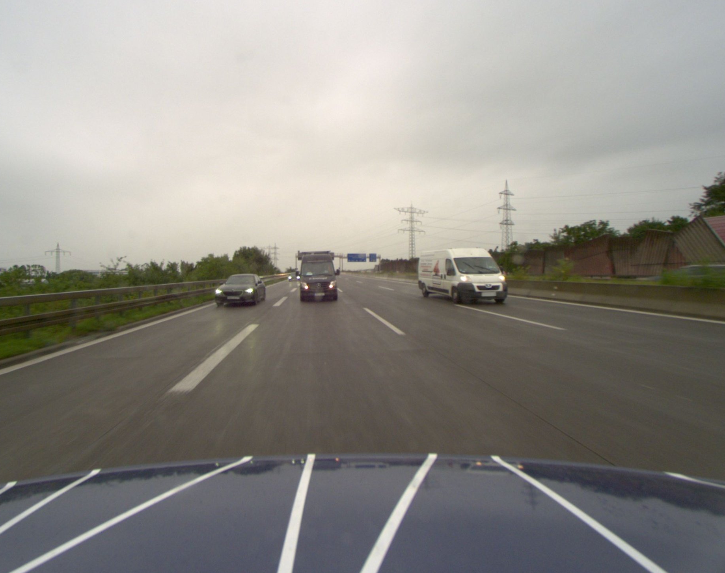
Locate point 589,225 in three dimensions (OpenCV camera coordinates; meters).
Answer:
(32.60, -9.06, 58.21)

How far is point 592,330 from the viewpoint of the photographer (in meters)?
9.91

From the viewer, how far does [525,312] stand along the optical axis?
44.4 ft

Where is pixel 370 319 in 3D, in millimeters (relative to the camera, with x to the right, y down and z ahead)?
(139, 1068, 12018)

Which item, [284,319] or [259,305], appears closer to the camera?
[284,319]

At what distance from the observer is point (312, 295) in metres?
17.9

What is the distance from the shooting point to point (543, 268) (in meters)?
54.4

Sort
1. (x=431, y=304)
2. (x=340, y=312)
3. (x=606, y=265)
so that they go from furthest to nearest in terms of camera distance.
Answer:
(x=606, y=265)
(x=431, y=304)
(x=340, y=312)

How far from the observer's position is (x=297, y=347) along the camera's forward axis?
7831 mm

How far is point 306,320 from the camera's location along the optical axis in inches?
473

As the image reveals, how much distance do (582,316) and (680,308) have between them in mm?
2357

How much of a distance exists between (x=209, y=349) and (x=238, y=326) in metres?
3.09

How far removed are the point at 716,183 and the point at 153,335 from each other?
171 ft

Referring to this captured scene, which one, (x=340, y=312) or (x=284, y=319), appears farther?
(x=340, y=312)

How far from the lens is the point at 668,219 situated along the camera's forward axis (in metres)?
74.6

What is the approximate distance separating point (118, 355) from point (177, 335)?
234 cm

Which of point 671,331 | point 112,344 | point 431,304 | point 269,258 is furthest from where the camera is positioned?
point 269,258

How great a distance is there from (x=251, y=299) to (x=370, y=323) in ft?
23.9

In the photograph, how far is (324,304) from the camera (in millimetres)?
17509

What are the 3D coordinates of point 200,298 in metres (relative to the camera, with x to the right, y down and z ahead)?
(-9.12, 0.66, 18.94)

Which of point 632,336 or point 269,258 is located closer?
point 632,336

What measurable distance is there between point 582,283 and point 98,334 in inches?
708

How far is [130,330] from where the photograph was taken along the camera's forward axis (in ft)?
32.6
